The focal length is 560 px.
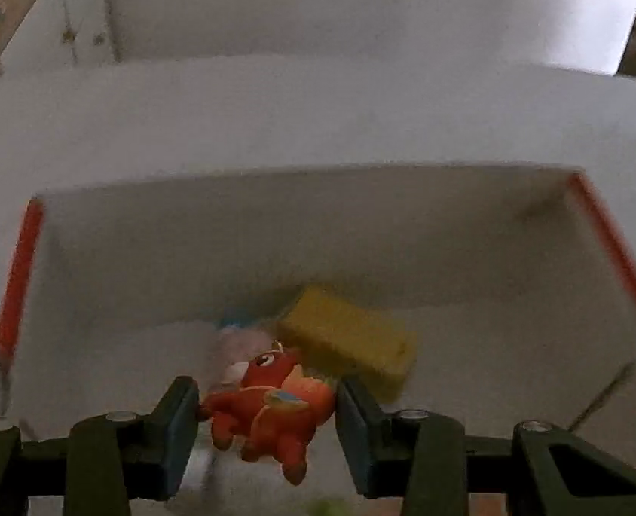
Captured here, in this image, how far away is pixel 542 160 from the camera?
0.452 meters

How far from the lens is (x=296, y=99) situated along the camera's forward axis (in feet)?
1.588

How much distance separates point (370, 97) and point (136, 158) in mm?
212

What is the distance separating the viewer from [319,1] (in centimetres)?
111.5

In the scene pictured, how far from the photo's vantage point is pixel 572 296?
11.18 inches

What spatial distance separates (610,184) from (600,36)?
3.484 ft

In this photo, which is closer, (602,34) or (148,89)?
(148,89)

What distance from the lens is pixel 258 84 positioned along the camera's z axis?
49.5cm

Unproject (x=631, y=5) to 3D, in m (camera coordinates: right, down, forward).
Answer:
(0.814, -0.634, 1.179)

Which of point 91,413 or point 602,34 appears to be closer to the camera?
point 91,413

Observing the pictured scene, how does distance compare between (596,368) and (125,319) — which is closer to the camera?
(596,368)

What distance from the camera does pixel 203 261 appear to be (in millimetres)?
287

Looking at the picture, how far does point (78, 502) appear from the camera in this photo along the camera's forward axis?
71mm

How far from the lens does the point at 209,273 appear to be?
0.294 meters

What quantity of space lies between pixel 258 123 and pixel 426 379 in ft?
0.844

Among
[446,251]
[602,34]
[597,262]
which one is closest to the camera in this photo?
[597,262]

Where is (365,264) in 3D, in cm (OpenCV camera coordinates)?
(2.6, 0.4, 30.7)

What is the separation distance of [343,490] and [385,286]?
117mm

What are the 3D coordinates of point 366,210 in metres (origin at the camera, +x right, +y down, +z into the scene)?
(0.024, -0.023, 0.279)

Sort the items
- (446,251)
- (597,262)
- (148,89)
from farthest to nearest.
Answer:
1. (148,89)
2. (446,251)
3. (597,262)

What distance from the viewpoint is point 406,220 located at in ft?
0.943

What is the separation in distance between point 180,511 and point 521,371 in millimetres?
203

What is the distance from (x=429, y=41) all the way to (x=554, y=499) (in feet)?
4.214
